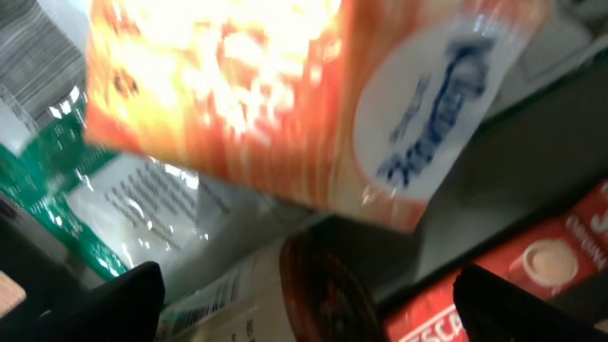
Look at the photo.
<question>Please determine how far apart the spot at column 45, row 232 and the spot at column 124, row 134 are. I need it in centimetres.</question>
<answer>8.8 cm.</answer>
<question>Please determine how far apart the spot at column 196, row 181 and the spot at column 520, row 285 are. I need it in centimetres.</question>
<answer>12.6 cm.</answer>
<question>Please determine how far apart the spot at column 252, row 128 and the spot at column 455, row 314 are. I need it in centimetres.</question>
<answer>11.4 cm.</answer>
